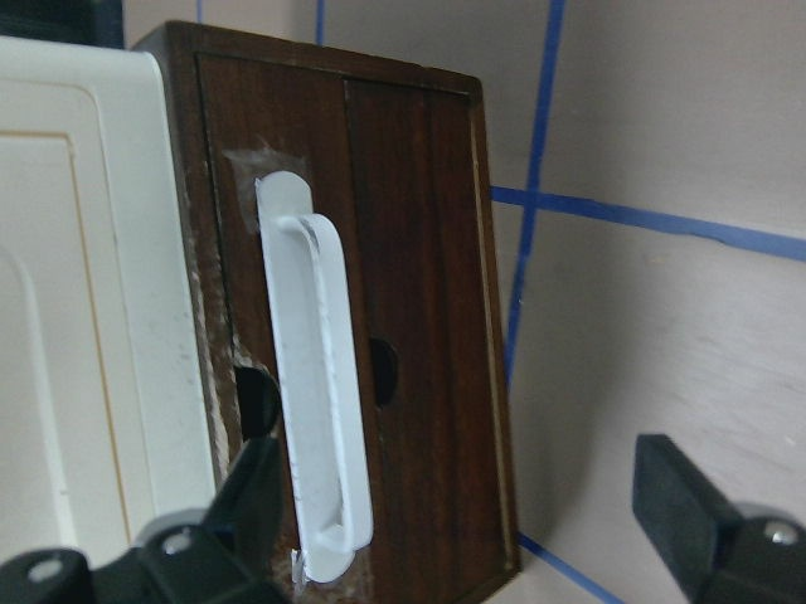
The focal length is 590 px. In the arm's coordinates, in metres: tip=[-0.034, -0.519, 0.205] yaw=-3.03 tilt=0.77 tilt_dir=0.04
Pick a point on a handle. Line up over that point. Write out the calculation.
Handle: pixel (304, 257)
Where the gripper would land: (721, 328)
Gap right in the image: about -0.139 m
Gap up in the image: about 0.040 m
Image right, in the arm's axes = (cos(yaw), sin(yaw)) = (cos(-3.03), sin(-3.03)) = (-0.994, -0.111)
Image up, in the arm's axes = (-sin(yaw), cos(yaw)) = (0.111, -0.994)
Move = gap right * image right + gap up * image up = -0.139 * (-0.994, -0.111) + 0.040 * (0.111, -0.994) = (0.143, -0.024) m
New position = tip + move = (-0.034, -0.519) + (0.143, -0.024) = (0.109, -0.543) m
Length of the move = sqrt(0.143^2 + (-0.024)^2) = 0.145 m
Lined up before moving (within 0.02 m)? 0.145 >= 0.02, so no
